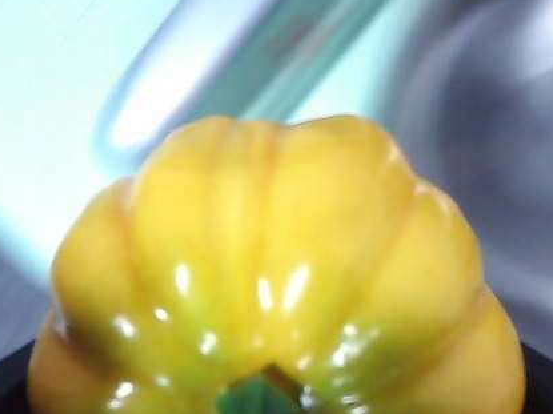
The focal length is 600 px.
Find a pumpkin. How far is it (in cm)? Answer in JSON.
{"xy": [279, 317], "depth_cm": 8.1}
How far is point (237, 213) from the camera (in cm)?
8.4
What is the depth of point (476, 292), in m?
0.089
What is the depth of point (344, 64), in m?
0.224
